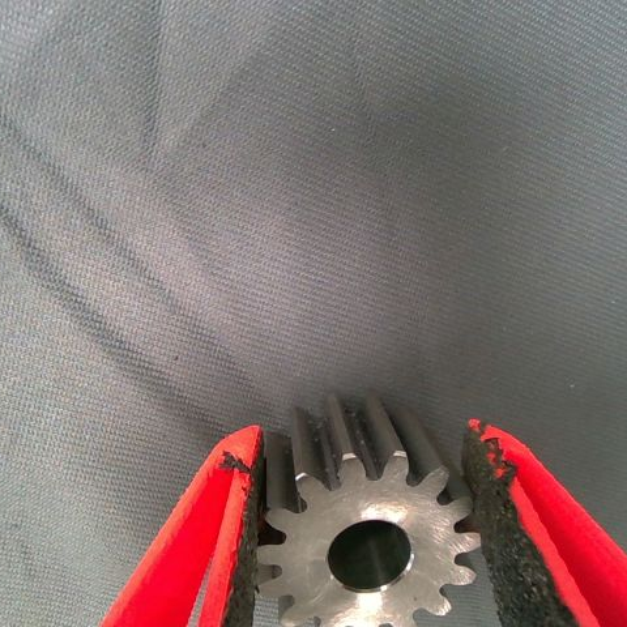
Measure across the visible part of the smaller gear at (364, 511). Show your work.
Physical size ≈ 3.3 cm
Opposite edges: (268, 511), (469, 511)
Size in the image = 469 − 268 = 201 px
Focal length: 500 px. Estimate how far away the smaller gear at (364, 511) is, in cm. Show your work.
Depth = focal length × physical size ÷ size in the image = 500 × 3.3 ÷ 201 = 8.2 cm
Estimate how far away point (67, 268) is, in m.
0.09
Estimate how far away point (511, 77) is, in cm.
9.6
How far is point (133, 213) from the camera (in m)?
0.09
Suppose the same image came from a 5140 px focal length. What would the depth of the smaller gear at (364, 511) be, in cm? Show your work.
Depth = focal length × physical size ÷ size in the image = 5140 × 3.3 ÷ 201 = 84.4 cm
